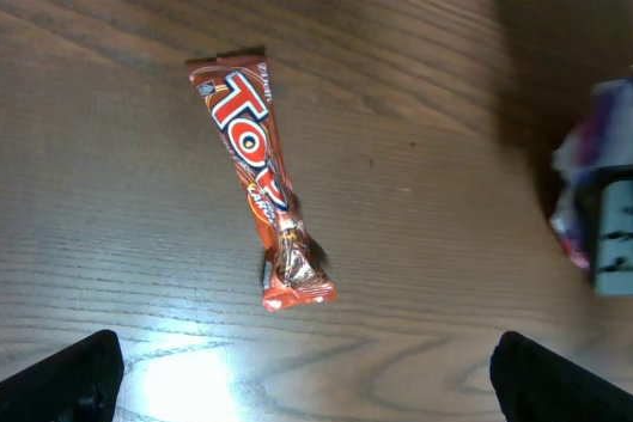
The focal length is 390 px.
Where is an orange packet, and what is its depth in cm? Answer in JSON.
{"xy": [229, 78], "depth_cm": 23.4}
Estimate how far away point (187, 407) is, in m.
0.29
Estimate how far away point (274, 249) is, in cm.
26.7
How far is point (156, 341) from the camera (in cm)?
27.1
